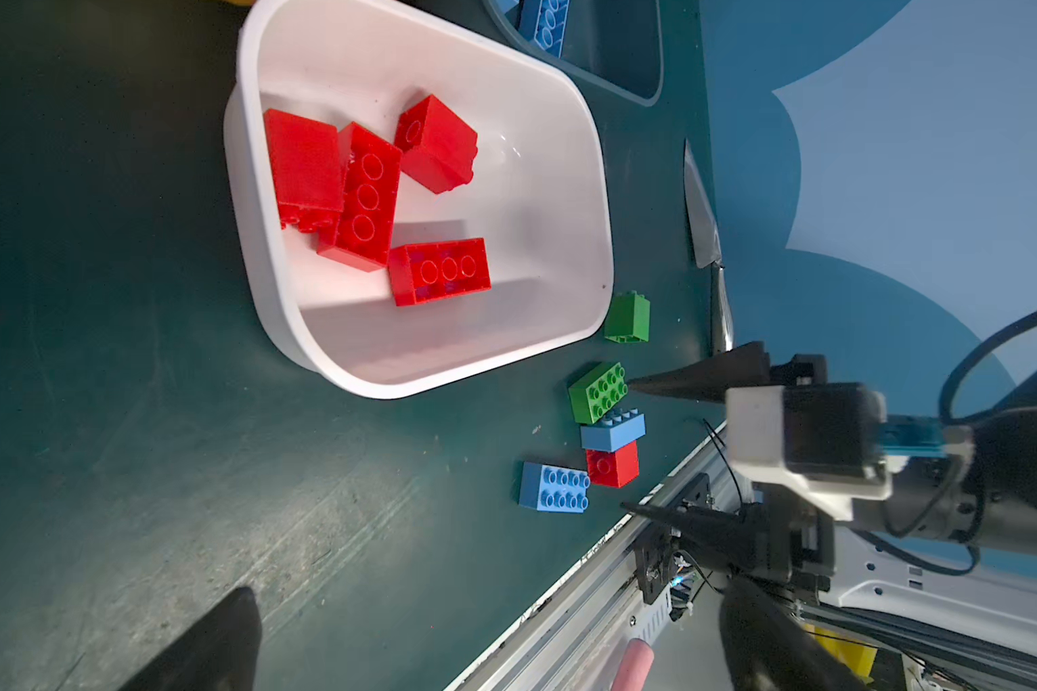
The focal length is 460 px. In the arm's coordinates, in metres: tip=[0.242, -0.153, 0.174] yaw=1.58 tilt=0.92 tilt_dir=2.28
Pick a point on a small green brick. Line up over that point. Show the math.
Small green brick: pixel (596, 393)
Where the gripper would land: (231, 478)
Error right in the picture: about 0.282 m
Error up in the picture: about 0.026 m
Picture right, in the arm's axes = (cos(yaw), sin(yaw)) = (cos(1.58), sin(1.58)) = (-0.009, 1.000)
Picture up, in the arm's axes = (-sin(yaw), cos(yaw)) = (-1.000, -0.009)
Move = error right * picture right + error up * picture up = 0.282 * (-0.009, 1.000) + 0.026 * (-1.000, -0.009) = (-0.029, 0.282) m
New position = tip + move = (0.242, -0.153) + (-0.029, 0.282) = (0.213, 0.129) m
Length of the move = sqrt((-0.029)^2 + 0.282^2) = 0.283 m
Lined up already (within 0.02 m)? 0.283 >= 0.02, so no
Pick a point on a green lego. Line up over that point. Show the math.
Green lego: pixel (631, 308)
Where the gripper would land: (231, 478)
Error right in the picture: about 0.331 m
Error up in the picture: about 0.099 m
Picture right, in the arm's axes = (cos(yaw), sin(yaw)) = (cos(1.58), sin(1.58)) = (-0.009, 1.000)
Picture up, in the arm's axes = (-sin(yaw), cos(yaw)) = (-1.000, -0.009)
Move = error right * picture right + error up * picture up = 0.331 * (-0.009, 1.000) + 0.099 * (-1.000, -0.009) = (-0.102, 0.330) m
New position = tip + move = (0.242, -0.153) + (-0.102, 0.330) = (0.140, 0.177) m
Length of the move = sqrt((-0.102)^2 + 0.330^2) = 0.345 m
Lined up already (within 0.02 m)? 0.345 >= 0.02, so no
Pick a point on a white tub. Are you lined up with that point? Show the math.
White tub: pixel (343, 55)
Where the gripper would land: (231, 478)
Error right in the picture: about 0.033 m
Error up in the picture: about 0.188 m
Picture right, in the arm's axes = (cos(yaw), sin(yaw)) = (cos(1.58), sin(1.58)) = (-0.009, 1.000)
Picture up, in the arm's axes = (-sin(yaw), cos(yaw)) = (-1.000, -0.009)
Move = error right * picture right + error up * picture up = 0.033 * (-0.009, 1.000) + 0.188 * (-1.000, -0.009) = (-0.188, 0.031) m
New position = tip + move = (0.242, -0.153) + (-0.188, 0.031) = (0.054, -0.122) m
Length of the move = sqrt((-0.188)^2 + 0.031^2) = 0.191 m
Lined up (within 0.02 m)? 0.191 >= 0.02, so no
